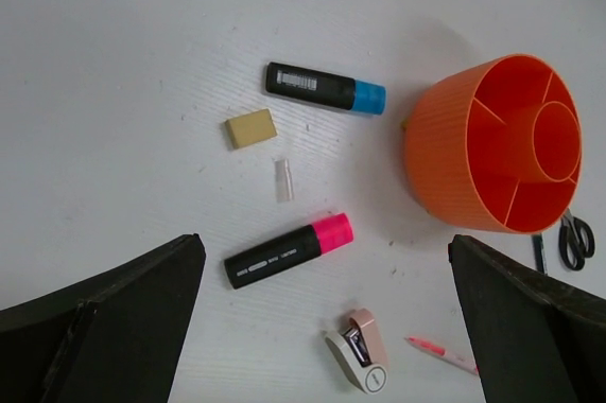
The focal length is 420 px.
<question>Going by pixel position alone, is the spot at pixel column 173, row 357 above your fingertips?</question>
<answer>No.</answer>
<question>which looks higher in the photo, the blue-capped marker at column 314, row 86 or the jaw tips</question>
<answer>The blue-capped marker at column 314, row 86.</answer>
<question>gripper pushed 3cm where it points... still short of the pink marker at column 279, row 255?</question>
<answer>Yes.</answer>
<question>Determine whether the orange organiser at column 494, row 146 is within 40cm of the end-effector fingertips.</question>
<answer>Yes.</answer>
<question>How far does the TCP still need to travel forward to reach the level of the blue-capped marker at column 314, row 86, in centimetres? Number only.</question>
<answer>19.3</answer>
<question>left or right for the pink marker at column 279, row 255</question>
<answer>left</answer>
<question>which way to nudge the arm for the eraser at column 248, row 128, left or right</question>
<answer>left</answer>
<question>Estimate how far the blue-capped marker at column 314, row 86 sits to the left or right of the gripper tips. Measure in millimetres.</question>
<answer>left: 15</answer>
